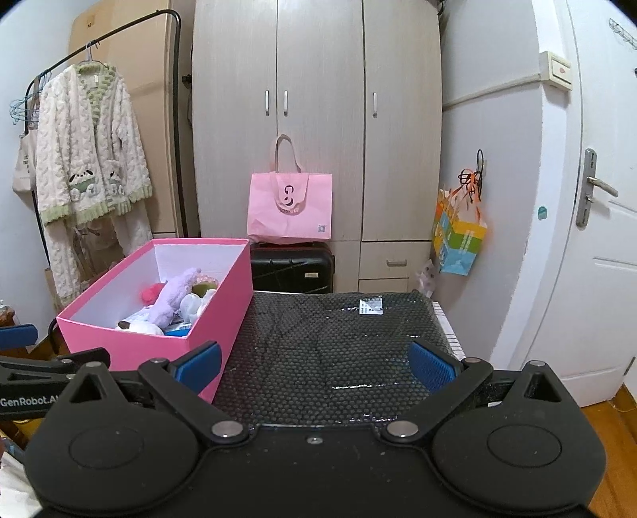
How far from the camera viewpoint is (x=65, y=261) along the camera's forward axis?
825 mm

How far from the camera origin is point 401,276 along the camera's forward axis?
4.526ft

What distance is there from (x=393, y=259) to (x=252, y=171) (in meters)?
0.734

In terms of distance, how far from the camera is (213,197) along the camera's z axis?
45.84 inches

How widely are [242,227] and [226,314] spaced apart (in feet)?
2.962

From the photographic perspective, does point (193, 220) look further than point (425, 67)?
Yes

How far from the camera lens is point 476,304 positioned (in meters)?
0.909

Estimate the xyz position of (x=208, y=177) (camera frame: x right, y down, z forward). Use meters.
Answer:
(-0.435, -0.412, 1.127)

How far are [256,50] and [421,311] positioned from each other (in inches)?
44.19

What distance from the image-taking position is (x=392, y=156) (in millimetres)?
1133

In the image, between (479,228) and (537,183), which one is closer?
(537,183)

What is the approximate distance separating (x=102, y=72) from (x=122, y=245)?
2.678 feet

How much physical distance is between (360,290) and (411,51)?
3.676ft

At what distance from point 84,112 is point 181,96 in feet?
1.809

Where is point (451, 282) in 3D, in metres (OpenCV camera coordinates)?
(0.560, 0.021, 1.122)

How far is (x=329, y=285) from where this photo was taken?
44.03 inches

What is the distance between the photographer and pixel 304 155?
1115 millimetres

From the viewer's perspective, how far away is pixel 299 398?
334 millimetres

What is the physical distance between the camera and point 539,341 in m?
0.730

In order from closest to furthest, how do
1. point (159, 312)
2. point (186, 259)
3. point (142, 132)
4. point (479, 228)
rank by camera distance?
point (159, 312) → point (186, 259) → point (479, 228) → point (142, 132)

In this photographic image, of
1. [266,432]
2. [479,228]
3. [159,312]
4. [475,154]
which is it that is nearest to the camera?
[266,432]

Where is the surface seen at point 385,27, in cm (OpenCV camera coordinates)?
(29.4, -102.9, 87.6)

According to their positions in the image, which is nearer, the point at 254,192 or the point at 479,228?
the point at 479,228
